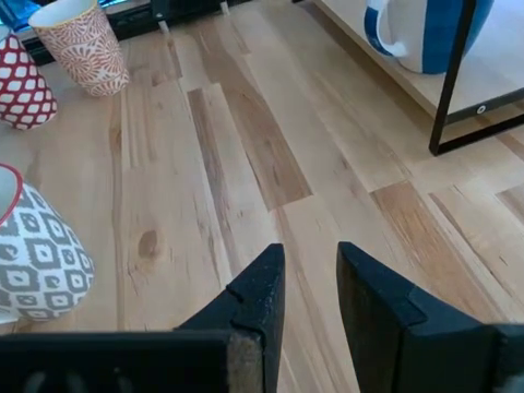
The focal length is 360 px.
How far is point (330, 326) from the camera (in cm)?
24.2
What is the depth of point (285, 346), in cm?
23.9
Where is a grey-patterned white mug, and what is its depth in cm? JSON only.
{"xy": [8, 262], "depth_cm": 21.8}
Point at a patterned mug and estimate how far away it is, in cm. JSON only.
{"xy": [69, 23], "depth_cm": 40.3}
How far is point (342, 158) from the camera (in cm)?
34.1
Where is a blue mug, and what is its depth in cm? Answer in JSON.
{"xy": [423, 20], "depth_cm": 27.8}
